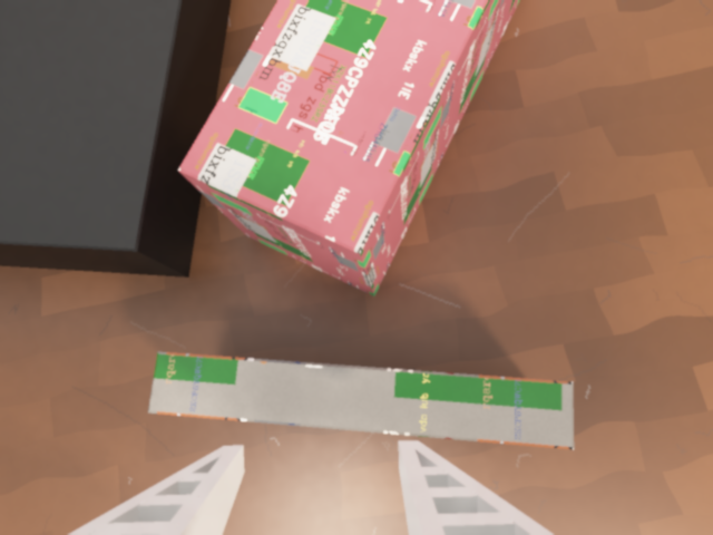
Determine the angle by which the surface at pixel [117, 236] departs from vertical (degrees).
Approximately 90 deg.
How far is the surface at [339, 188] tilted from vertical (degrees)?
Approximately 90 deg.
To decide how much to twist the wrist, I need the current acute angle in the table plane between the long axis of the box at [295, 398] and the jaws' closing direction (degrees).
Approximately 6 deg.
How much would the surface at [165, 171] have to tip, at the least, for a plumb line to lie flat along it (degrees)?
Approximately 0 deg.
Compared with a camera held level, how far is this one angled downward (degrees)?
Approximately 76 deg.
